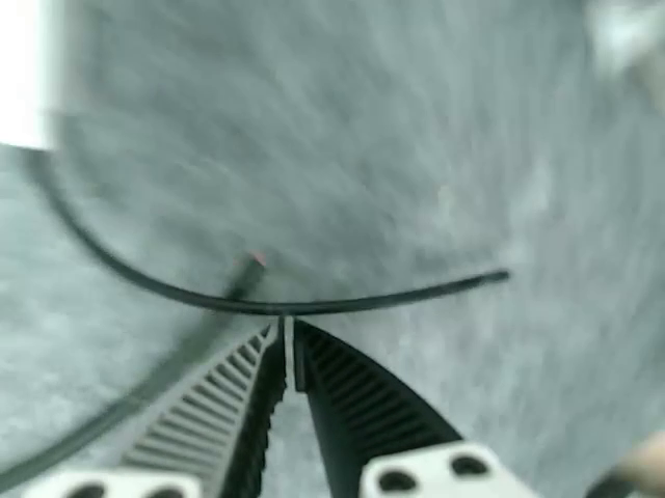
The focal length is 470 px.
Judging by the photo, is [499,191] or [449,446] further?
[499,191]

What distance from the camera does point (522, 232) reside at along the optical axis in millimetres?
128

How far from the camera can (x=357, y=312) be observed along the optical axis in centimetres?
13.1

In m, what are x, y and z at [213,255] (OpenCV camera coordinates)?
(-0.031, 0.002, 0.124)

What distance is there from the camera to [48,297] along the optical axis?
12.4cm

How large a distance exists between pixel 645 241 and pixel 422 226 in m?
0.06

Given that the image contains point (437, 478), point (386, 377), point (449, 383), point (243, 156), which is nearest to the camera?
point (437, 478)

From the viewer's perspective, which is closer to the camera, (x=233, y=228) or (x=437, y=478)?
(x=437, y=478)

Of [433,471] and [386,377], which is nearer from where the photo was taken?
[433,471]

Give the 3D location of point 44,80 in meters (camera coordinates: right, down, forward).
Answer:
(-0.067, -0.040, 0.110)

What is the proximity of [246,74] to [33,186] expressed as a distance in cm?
6.0

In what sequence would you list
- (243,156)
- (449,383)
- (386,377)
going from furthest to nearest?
(449,383), (243,156), (386,377)

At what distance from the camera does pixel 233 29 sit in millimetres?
110

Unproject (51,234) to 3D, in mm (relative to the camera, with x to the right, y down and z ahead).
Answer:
(-71, -4, 120)

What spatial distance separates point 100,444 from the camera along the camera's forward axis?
135 millimetres

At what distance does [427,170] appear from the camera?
122 mm

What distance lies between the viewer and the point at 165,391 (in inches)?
5.23

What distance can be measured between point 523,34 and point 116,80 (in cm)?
9.8

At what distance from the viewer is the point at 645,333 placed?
0.14 metres

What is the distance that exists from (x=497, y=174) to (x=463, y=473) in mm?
77

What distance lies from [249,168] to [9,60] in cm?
6.0

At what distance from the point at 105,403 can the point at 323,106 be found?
3.98 inches

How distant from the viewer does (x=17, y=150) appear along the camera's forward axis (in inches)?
4.50
